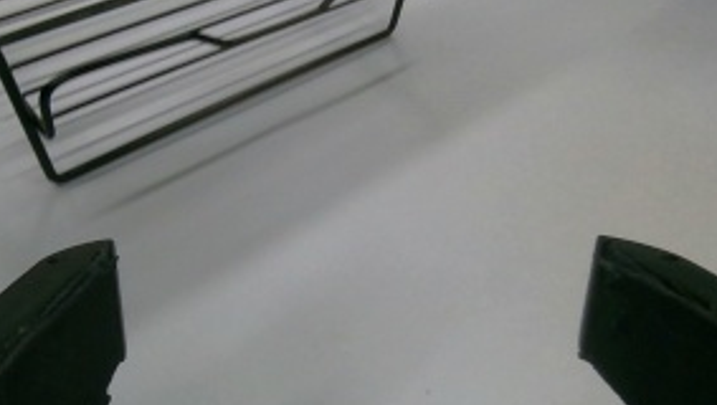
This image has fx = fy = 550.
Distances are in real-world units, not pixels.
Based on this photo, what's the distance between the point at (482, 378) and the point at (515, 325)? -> Approximately 2.7 centimeters
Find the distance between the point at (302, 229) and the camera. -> Approximately 21.9 centimeters
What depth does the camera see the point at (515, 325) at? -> Approximately 20.5 centimeters
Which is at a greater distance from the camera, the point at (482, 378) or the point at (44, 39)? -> The point at (44, 39)
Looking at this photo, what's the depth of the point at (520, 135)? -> Approximately 27.7 centimeters
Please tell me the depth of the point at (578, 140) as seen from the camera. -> Approximately 28.0 centimeters
